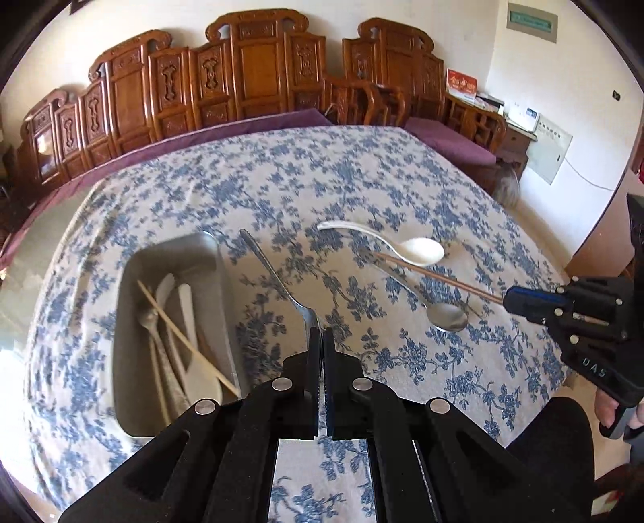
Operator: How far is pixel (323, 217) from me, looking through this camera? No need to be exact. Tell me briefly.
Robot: About 362 mm.
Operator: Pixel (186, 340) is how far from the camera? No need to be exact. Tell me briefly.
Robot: Approximately 213 mm.
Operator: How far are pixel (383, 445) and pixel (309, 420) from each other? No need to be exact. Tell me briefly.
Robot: ~25 mm
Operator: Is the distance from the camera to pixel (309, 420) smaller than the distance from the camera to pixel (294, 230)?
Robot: yes
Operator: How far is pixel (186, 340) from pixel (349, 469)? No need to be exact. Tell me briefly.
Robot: Around 195 mm.
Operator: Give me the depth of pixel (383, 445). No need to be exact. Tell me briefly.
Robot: Close to 51 mm.
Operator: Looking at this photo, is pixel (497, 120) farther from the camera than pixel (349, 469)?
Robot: yes
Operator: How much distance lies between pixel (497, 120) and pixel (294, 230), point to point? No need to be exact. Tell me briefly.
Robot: Around 1344 mm.
